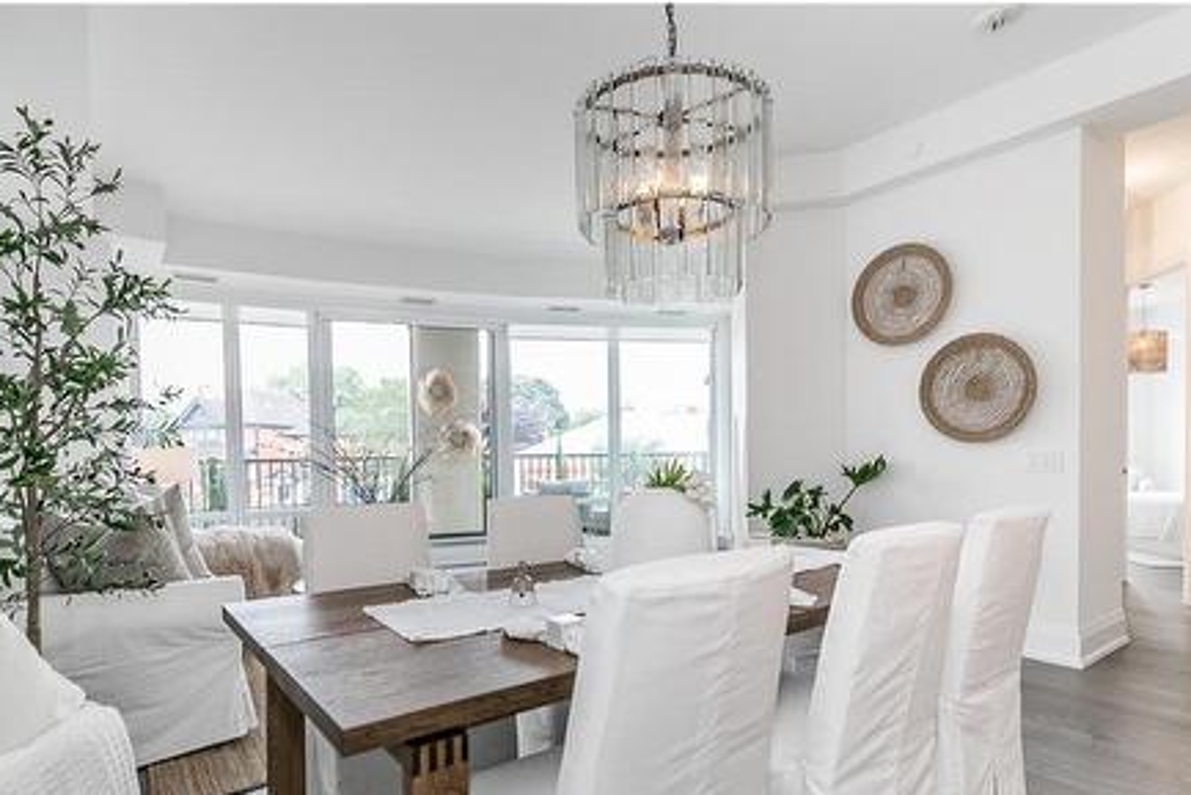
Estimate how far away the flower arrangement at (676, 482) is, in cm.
243.0
